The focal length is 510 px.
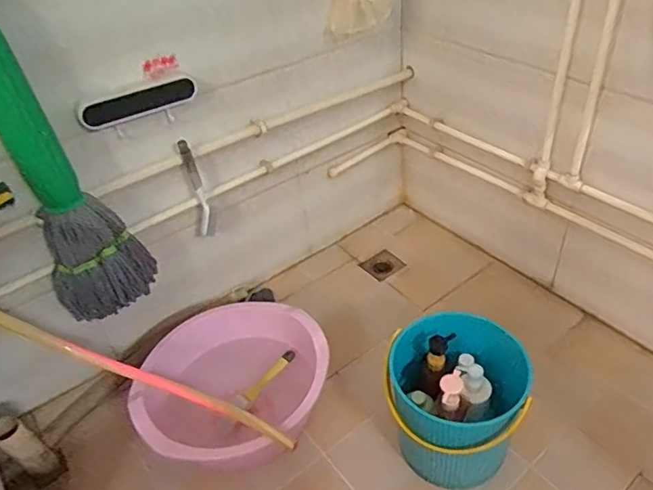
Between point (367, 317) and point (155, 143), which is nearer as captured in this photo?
point (155, 143)

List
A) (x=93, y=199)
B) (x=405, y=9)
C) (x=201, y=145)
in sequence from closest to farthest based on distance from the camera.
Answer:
(x=93, y=199)
(x=201, y=145)
(x=405, y=9)

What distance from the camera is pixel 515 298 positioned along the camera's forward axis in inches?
55.16

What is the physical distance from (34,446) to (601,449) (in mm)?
1164

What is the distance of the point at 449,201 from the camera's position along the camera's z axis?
5.324 ft

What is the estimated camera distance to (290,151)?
4.406ft

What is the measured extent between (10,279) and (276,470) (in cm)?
64.6

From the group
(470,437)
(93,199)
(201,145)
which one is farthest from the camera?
(201,145)

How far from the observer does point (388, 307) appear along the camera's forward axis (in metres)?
1.428

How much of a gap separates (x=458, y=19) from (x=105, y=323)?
116.2 cm

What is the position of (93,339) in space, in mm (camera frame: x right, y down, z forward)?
(-554, 225, 1271)

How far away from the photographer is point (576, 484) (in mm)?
1013

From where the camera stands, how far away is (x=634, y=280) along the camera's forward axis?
1191mm

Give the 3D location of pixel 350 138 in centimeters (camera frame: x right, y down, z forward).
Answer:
(6.9, -30.5, 146.3)

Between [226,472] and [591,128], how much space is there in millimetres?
1084

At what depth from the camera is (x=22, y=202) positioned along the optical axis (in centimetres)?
95.5

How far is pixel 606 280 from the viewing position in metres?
1.243

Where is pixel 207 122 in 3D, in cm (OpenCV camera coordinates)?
(-25.9, -26.8, 114.6)

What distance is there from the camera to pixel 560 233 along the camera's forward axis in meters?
1.268

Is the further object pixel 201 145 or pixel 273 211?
pixel 273 211

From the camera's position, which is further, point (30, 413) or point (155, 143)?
point (30, 413)

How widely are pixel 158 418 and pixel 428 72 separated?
111.6cm

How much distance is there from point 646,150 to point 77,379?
1.365 meters
